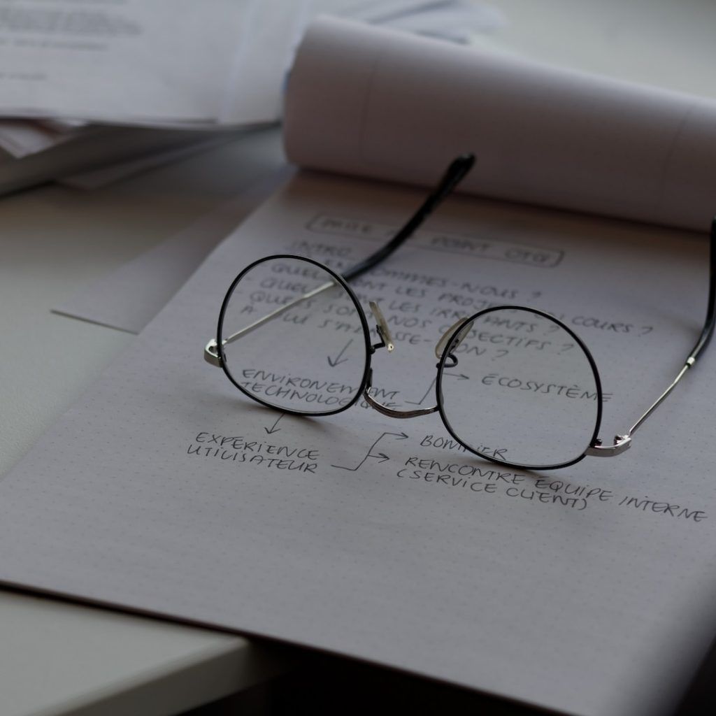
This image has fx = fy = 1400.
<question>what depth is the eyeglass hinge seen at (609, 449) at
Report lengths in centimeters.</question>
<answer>36</answer>
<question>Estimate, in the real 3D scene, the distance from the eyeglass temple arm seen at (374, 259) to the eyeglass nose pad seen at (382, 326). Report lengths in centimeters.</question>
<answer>6</answer>
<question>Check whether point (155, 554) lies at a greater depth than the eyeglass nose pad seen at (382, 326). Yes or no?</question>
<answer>No</answer>
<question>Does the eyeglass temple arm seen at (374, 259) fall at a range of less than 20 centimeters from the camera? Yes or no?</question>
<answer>No</answer>
